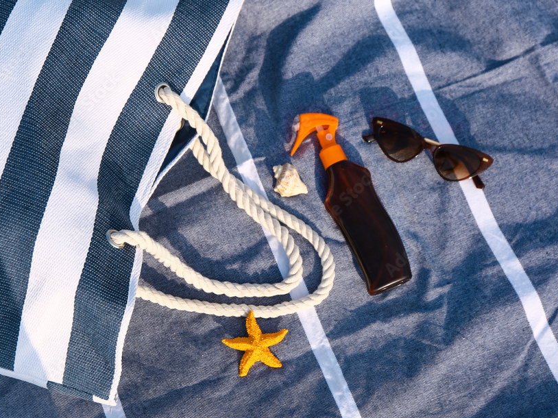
The orange starfish at x=256, y=346 measures 2.4 in across.
Going straight from the orange starfish at x=256, y=346 to the brown plastic bottle at x=358, y=210 covers 6.9 in.
The physical length of the sunglasses at x=441, y=154 comes to roughly 5.2 in.
From the orange spray nozzle at x=323, y=134 to the dark sunglasses lens at x=456, y=162 it is 5.6 in.
A gripper closing on the dark sunglasses lens at x=456, y=162 needs an opening of about 1.9 in.
A gripper closing on the brown plastic bottle at x=358, y=210 needs an opening of about 2.0 in.
Measured end to end, the brown plastic bottle at x=358, y=210 is approximately 7.9 in.
